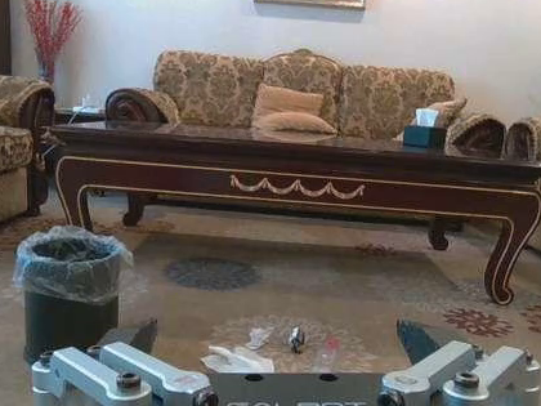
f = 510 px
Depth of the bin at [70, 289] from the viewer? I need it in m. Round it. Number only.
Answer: 1.1
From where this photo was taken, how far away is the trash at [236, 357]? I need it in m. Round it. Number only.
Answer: 1.2
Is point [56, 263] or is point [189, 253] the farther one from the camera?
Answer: point [189, 253]
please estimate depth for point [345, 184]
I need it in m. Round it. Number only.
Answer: 1.7
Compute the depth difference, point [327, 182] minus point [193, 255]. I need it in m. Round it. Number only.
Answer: -0.3
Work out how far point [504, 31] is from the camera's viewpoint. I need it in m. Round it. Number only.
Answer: 3.7
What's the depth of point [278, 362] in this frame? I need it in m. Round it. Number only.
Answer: 1.3
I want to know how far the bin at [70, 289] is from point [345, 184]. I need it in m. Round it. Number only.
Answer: 1.0
